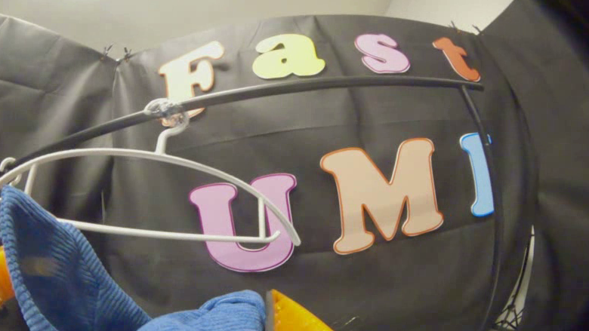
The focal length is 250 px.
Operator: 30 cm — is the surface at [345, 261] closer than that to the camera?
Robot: No.
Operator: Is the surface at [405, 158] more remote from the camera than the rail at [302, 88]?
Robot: Yes.
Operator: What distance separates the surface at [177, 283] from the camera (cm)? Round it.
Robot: 56
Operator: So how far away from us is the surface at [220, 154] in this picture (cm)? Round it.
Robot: 66
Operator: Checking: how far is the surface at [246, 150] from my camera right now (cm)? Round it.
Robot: 66
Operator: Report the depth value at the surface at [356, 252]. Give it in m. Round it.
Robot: 0.58
